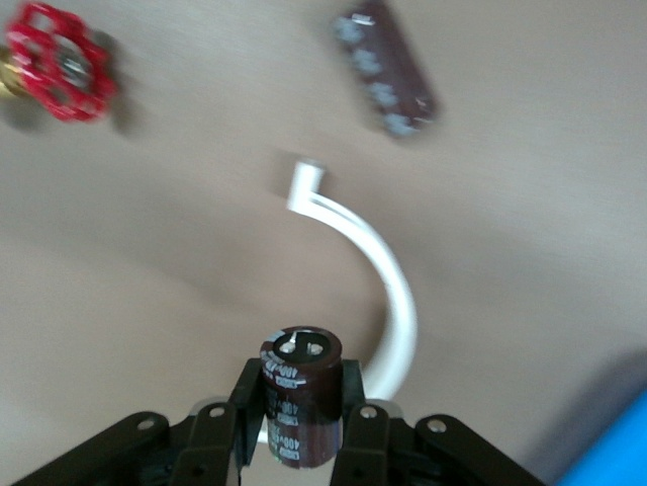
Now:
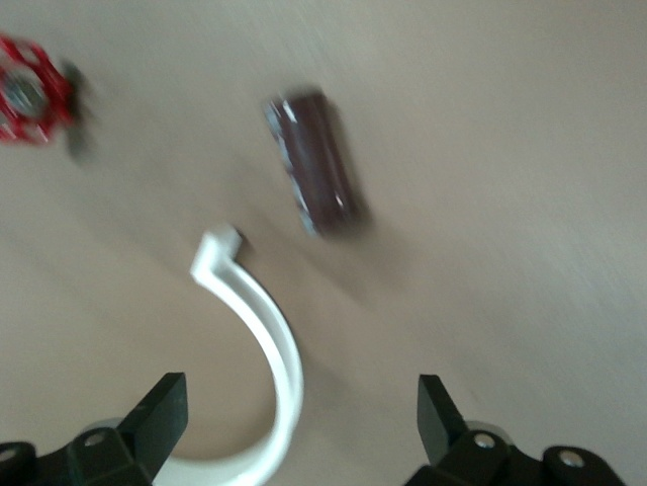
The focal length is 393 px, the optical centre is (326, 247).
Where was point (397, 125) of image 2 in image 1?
[448, 18]
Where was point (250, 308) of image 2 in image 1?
[352, 225]
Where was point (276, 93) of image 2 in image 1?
[326, 14]
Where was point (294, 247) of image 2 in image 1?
[371, 162]
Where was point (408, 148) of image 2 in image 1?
[462, 38]
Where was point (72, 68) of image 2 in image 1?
[103, 36]
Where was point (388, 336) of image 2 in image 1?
[473, 223]
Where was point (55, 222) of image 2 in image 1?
[114, 206]
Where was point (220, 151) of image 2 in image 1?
[280, 86]
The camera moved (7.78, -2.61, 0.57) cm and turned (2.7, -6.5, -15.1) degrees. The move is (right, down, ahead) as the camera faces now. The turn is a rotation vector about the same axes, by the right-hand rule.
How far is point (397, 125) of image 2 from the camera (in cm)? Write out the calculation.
Match in image 1: (448, 18)
Lens distortion: small
With the camera's turn undone = (448, 18) rotated by (-2.7, 6.5, 15.1) degrees = (550, 77)
Disparity in x = 550 − 397 = 153 px
Pixels from centre = 550 − 326 = 224 px
Depth = (focal length × move right − pixels from centre × move ahead) / disparity = (393 × 7.78 − 224 × 0.57) / 153 = (3057.54 − 127.68) / 153 = 2929.86 / 153 = 19.1 cm
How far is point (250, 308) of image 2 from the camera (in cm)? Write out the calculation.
Match in image 1: (352, 225)
Lens distortion: small
With the camera's turn undone = (352, 225) rotated by (-2.7, 6.5, 15.1) degrees = (399, 257)
Disparity in x = 399 − 250 = 149 px
Pixels from centre = 399 − 326 = 73 px
Depth = (focal length × move right − pixels from centre × move ahead) / disparity = (393 × 7.78 − 73 × 0.57) / 149 = (3057.54 − 41.61) / 149 = 3015.93 / 149 = 20.2 cm
